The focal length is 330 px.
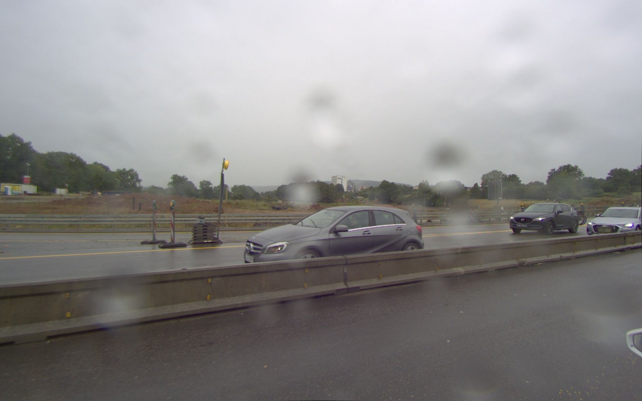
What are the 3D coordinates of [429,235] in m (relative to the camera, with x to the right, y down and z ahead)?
(2.54, 0.76, 7.92)

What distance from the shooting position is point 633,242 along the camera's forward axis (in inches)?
475

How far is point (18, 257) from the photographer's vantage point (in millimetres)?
7902

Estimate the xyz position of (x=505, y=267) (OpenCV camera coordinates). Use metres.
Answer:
(4.35, 1.48, 7.88)

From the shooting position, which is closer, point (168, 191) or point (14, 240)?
point (14, 240)

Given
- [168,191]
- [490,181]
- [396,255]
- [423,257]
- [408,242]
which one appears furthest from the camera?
[168,191]

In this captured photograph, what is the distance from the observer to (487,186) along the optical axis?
95.1ft

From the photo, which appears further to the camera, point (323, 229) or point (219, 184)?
point (219, 184)

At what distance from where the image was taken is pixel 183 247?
33.1 ft

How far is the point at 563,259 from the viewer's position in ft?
29.6

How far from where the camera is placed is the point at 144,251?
9186 millimetres

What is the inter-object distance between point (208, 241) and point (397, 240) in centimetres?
724

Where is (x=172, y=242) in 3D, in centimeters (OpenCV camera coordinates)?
(-495, 124, 1076)

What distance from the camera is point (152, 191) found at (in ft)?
246

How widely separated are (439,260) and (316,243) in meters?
2.64

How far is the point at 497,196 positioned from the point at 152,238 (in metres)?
26.9

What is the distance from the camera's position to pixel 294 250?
21.2ft

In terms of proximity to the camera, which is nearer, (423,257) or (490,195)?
(423,257)

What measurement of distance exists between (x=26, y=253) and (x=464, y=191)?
25.7 meters

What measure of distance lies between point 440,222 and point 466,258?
16.8 m

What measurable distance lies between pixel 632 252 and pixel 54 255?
17.8 metres

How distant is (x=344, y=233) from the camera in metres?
6.72

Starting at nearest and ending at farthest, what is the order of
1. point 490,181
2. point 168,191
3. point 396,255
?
1. point 396,255
2. point 490,181
3. point 168,191
